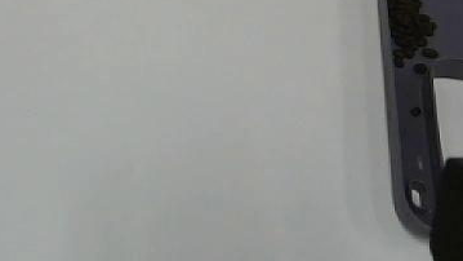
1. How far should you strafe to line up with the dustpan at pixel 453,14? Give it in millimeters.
Right by 215 millimeters
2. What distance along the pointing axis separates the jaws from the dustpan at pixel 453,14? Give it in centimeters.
36.0 centimeters
